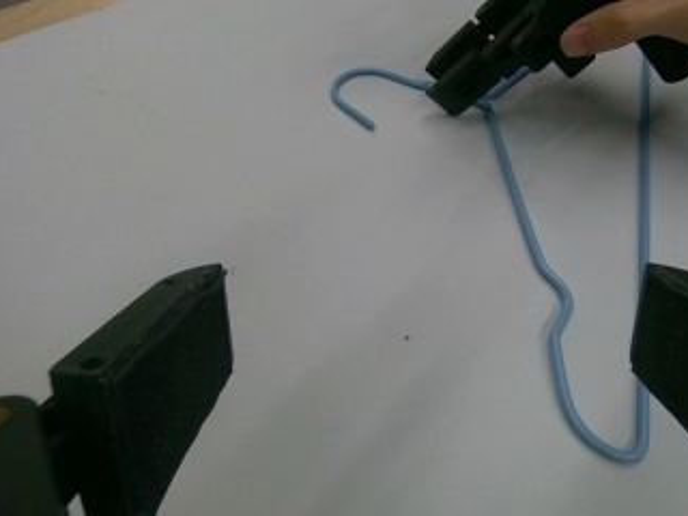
Question: From where this photo was taken, how far away is pixel column 400, row 138 in inches? Number only.
Answer: 10.8

Question: From where this photo was taken, how far away is pixel column 600, row 474 in inches? Number only.
Answer: 6.5

Question: From where this photo was taken, how far away is pixel column 661, row 127 in inches? Number only.
Answer: 11.0

Question: From where this photo was taken, how far away is pixel column 523, row 256 in inches? Number only.
Answer: 8.8

